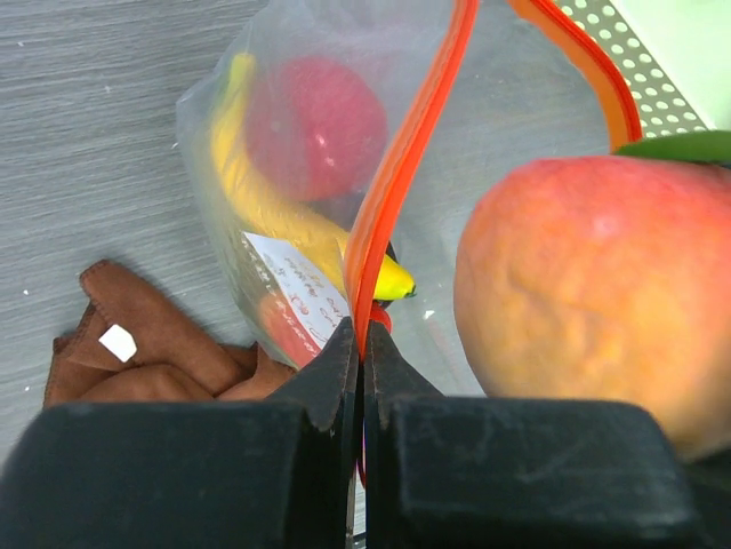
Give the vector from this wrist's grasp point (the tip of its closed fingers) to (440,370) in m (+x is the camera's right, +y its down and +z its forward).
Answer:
(0.069, 0.068, 0.257)

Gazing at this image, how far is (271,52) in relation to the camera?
0.322 metres

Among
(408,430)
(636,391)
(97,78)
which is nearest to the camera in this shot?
(408,430)

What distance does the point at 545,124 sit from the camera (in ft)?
1.271

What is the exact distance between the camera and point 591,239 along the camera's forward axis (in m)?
0.081

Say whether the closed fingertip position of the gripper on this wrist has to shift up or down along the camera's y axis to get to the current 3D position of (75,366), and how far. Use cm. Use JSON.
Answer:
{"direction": "down", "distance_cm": 4.8}

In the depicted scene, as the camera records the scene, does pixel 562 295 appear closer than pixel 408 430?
No

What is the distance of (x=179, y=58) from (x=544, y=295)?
0.325m

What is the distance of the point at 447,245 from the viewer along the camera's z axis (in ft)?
1.268

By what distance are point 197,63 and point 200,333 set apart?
0.197 m

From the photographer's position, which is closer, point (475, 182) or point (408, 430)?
point (408, 430)

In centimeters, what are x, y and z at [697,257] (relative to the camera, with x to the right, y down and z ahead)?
(5.5, -0.3, 7.4)

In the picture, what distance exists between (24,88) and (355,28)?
233 mm

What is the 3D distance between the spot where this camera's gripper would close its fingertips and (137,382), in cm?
23.8

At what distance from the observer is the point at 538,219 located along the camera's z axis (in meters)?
0.087

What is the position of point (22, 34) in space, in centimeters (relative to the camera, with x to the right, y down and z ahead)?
(-22.6, -15.9, 29.2)

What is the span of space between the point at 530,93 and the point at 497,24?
62 millimetres

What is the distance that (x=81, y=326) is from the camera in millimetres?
307

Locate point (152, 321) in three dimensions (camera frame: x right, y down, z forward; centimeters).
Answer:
(-15.6, 3.3, 32.5)

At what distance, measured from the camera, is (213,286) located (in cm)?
34.8

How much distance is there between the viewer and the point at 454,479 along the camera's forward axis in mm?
31

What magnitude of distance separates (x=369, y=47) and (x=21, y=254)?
294mm

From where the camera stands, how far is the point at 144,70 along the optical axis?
1.021ft

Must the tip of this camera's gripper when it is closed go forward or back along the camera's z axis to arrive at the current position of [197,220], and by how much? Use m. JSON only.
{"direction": "forward", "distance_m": 0.187}

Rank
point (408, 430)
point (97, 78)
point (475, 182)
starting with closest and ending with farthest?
1. point (408, 430)
2. point (97, 78)
3. point (475, 182)
